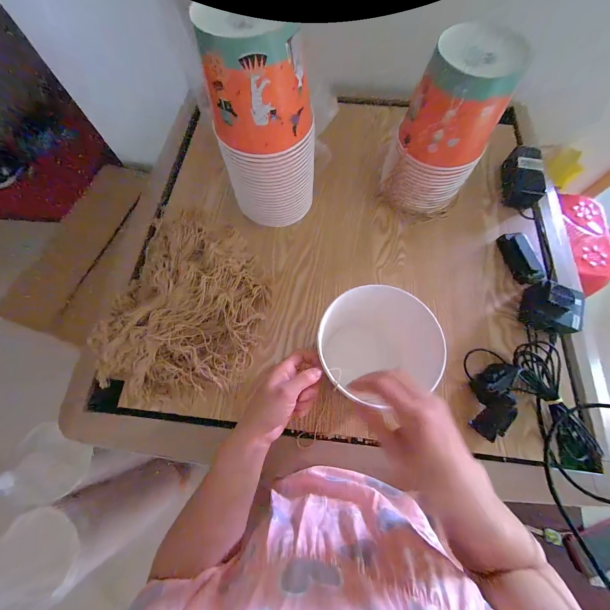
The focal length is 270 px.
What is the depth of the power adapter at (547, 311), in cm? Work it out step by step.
Edges: (518, 308), (584, 308)
Real span ≈ 11.6 cm
Span in pixels = 584 - 518 = 66 px
Depth = focal length × real span / span in pixels = 270 × 11.6 / 66 = 47.5 cm
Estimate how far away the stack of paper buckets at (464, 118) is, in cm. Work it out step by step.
Edges: (495, 25), (403, 210)
Real span ≈ 36.6 cm
Span in pixels = √((495 - 403)² + (210 - 25)²) = 207 px
Depth = focal length × real span / span in pixels = 270 × 36.6 / 207 = 47.7 cm
